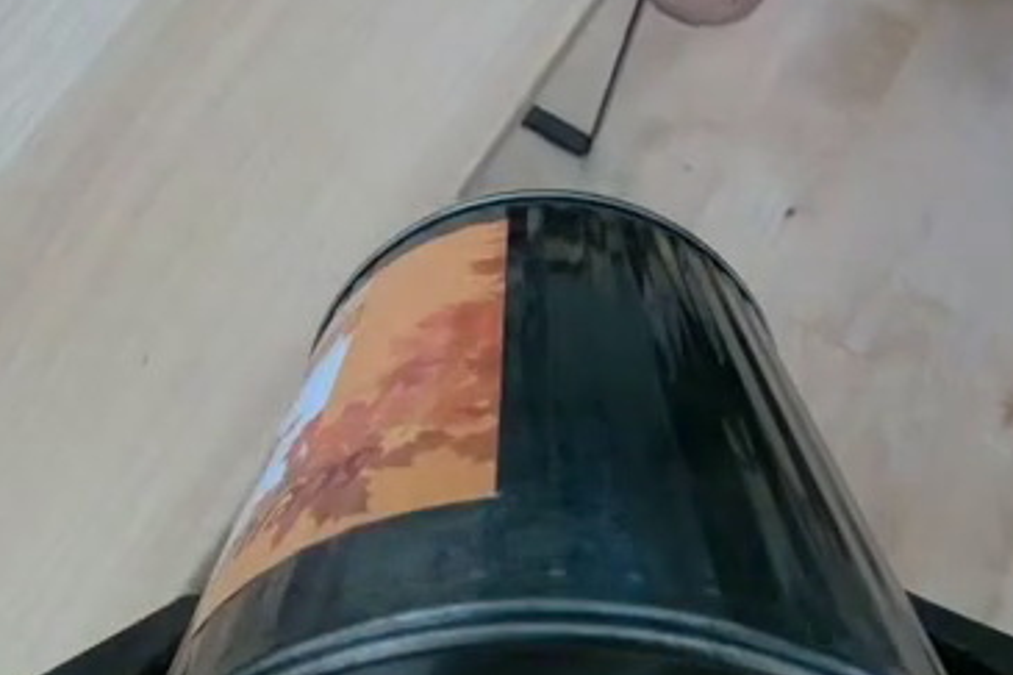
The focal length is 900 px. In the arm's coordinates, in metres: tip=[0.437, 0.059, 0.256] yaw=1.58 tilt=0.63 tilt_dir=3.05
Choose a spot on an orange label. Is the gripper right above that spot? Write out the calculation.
Orange label: at (409, 395)
Spot straight below the gripper: (523, 622)
Gap right in the picture ≈ -0.015 m
Gap up in the picture ≈ 0.018 m
Picture right, in the arm's axes = (cos(yaw), sin(yaw)) = (cos(1.58), sin(1.58)) = (-0.009, 1.000)
Picture up, in the arm's axes = (-sin(yaw), cos(yaw)) = (-1.000, -0.009)
Move = gap right × picture right + gap up × picture up = -0.015 × (-0.009, 1.000) + 0.018 × (-1.000, -0.009) = (-0.018, -0.015) m
Goal = tip + move = (0.437, 0.059) + (-0.018, -0.015) = (0.419, 0.044) m
Distance to move = √((-0.018)² + (-0.015)²) = 0.023 m
Lined up (within 0.02 m)? 0.023 ≥ 0.02, so no
